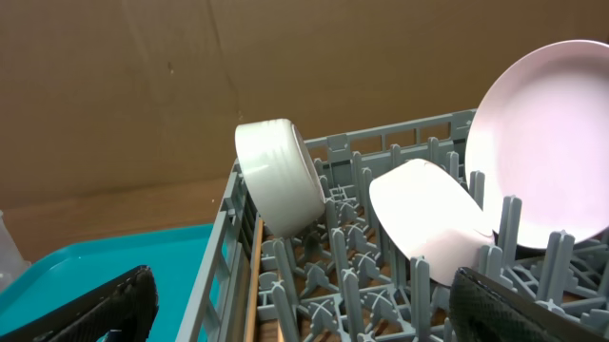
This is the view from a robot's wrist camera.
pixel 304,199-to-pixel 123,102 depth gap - 33.7 cm
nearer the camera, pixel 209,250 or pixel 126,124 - Pixel 209,250
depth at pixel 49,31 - 53.8 cm
